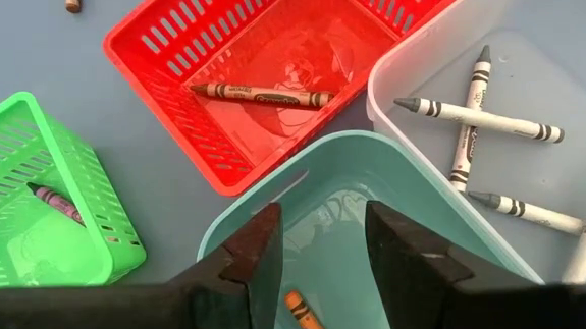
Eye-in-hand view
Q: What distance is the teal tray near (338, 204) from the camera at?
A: 19.0 centimetres
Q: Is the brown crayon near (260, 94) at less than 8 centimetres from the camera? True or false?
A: false
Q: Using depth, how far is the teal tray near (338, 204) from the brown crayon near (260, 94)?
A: 8.1 centimetres
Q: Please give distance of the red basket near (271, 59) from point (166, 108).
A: 8.1 centimetres
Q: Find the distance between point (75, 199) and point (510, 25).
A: 25.6 centimetres
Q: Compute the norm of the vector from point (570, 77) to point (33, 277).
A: 34.5 centimetres
